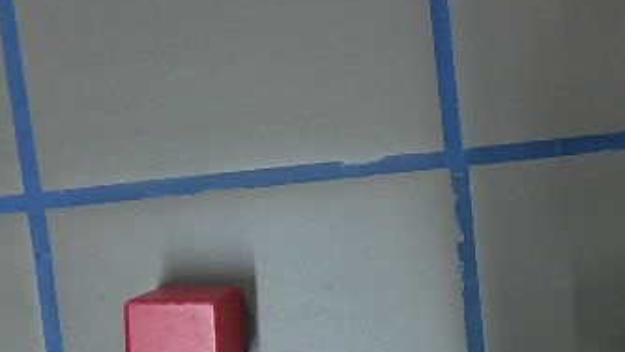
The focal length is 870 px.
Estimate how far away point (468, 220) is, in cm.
47.9
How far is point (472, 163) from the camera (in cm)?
47.6
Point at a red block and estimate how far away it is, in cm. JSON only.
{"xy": [186, 330], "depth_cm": 44.1}
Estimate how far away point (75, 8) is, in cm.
47.5
